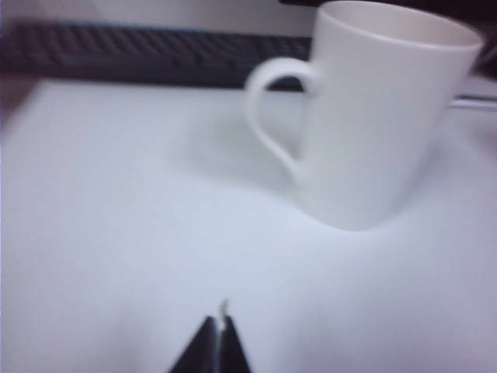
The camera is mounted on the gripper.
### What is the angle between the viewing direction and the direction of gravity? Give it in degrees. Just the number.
51

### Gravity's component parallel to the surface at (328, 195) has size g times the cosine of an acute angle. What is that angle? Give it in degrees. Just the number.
4

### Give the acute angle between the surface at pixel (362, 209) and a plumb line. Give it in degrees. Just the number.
2

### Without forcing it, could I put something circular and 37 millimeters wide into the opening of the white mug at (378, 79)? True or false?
True.

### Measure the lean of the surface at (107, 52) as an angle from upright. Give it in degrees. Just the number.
89

